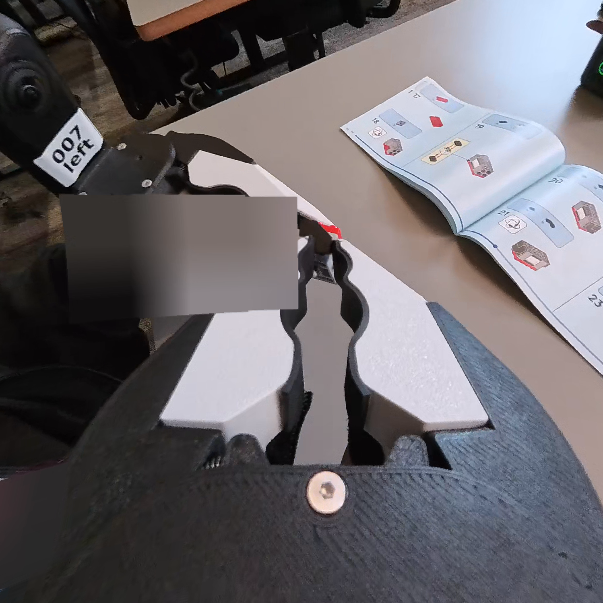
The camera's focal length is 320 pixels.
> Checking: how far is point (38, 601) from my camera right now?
Approximately 2.0in.
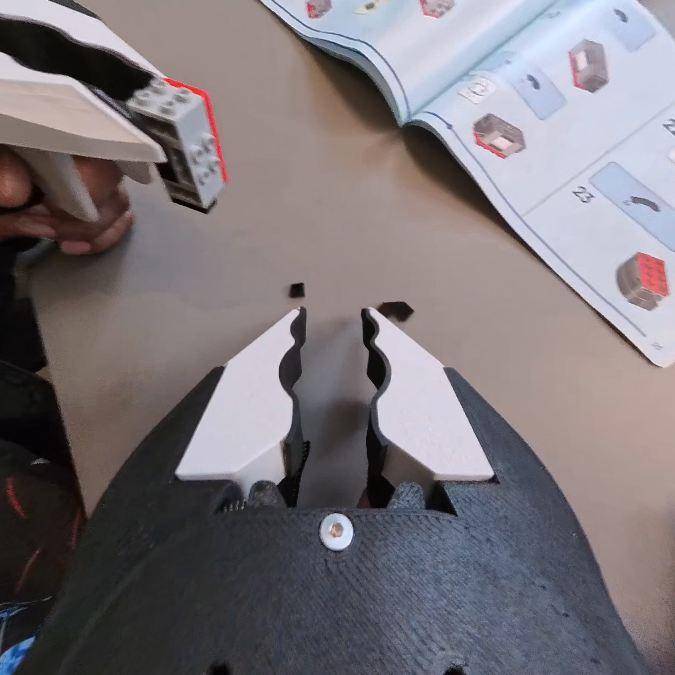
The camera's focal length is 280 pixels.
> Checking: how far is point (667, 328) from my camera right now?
Approximately 5.3in.
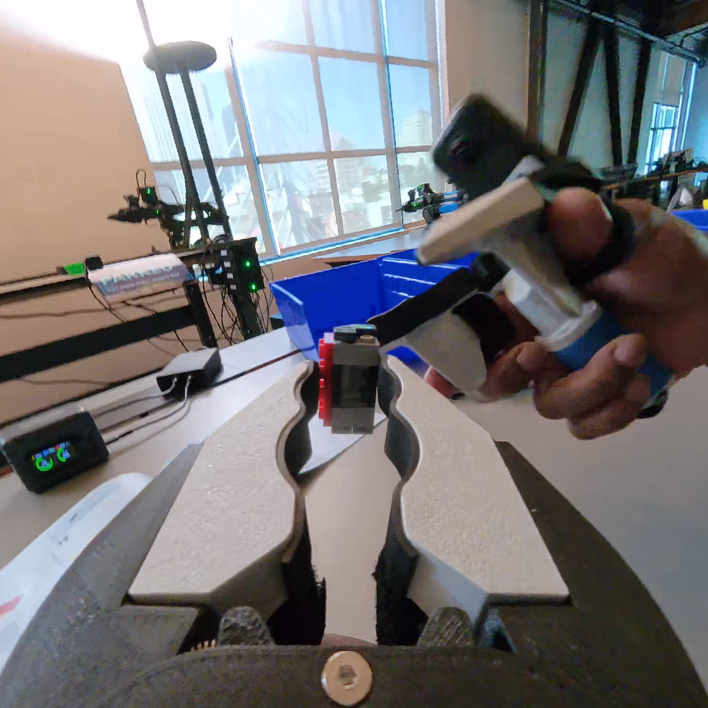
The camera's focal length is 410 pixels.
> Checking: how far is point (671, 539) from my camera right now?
Approximately 8.5in.
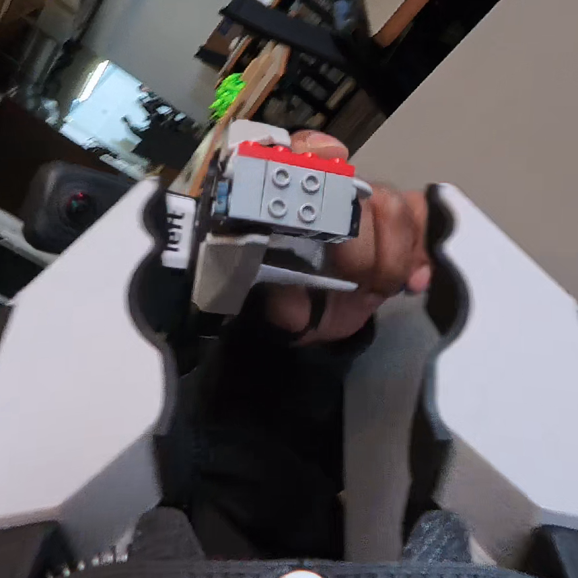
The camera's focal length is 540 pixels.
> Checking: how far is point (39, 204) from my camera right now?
Approximately 10.0in.
